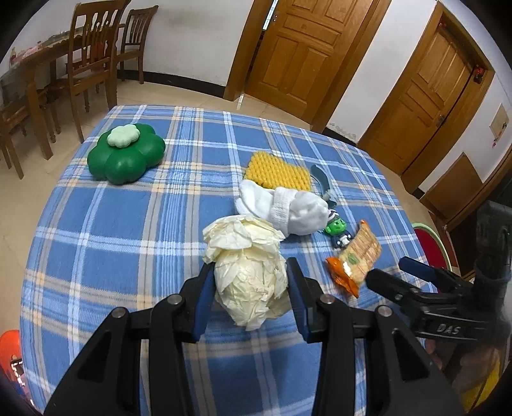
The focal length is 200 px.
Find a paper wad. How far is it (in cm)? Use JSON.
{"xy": [251, 280], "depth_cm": 9.5}
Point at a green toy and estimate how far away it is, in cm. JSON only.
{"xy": [120, 165], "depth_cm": 16.0}
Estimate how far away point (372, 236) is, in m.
0.213
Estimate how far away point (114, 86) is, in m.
1.005
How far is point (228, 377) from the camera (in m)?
0.105
